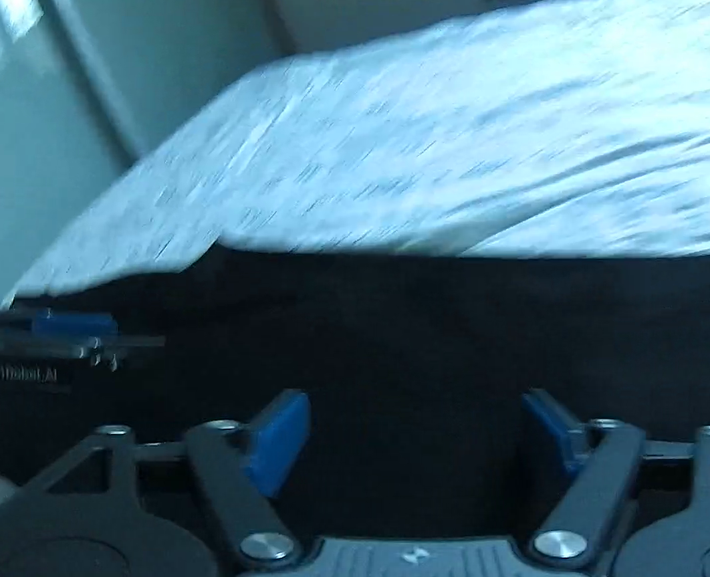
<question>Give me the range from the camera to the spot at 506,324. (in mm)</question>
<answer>about 222 mm</answer>
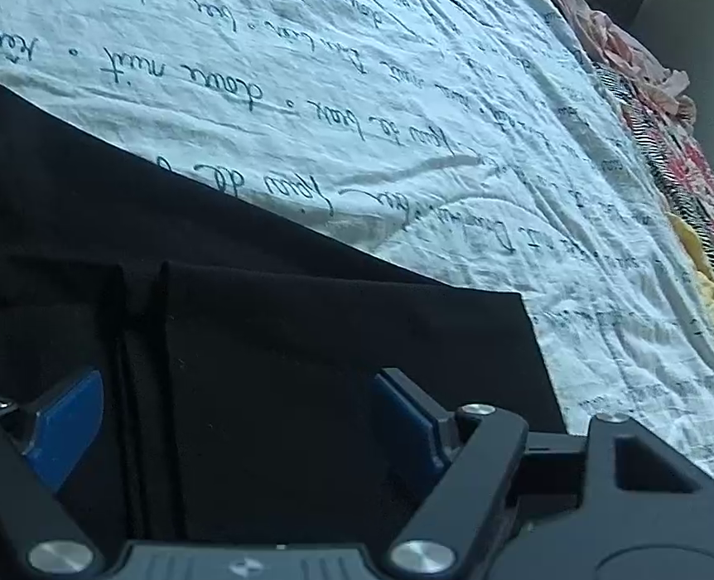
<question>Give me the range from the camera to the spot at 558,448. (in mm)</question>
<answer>about 96 mm</answer>
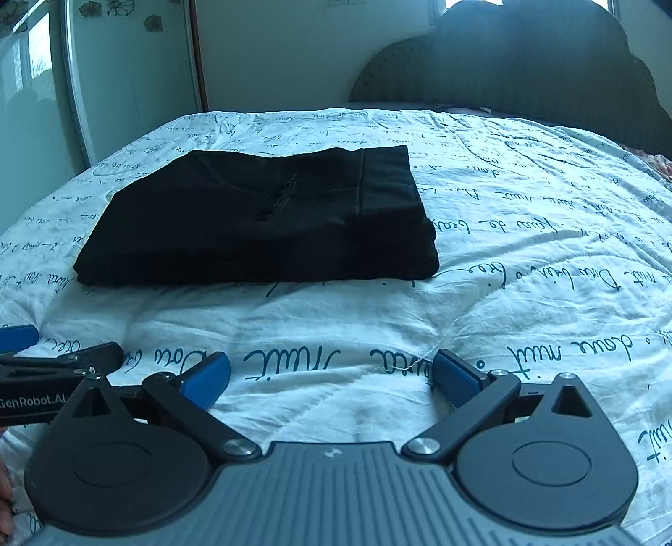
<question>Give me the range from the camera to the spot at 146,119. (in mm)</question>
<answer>about 982 mm</answer>
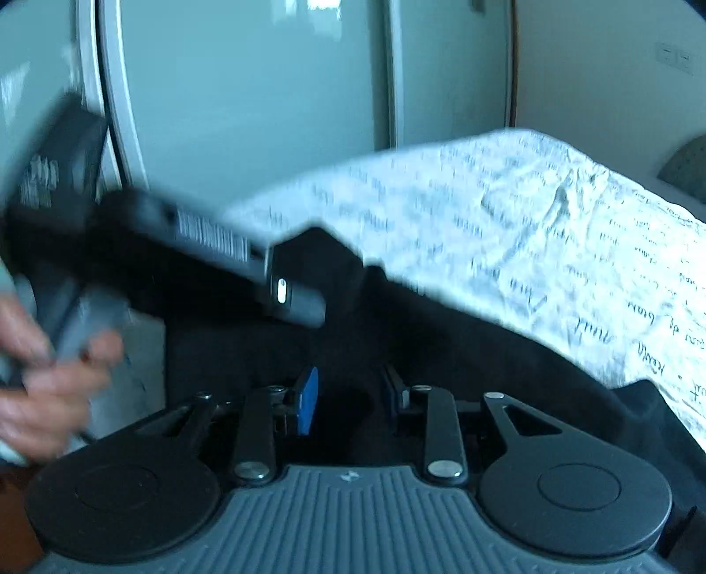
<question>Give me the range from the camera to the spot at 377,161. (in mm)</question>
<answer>about 419 mm</answer>
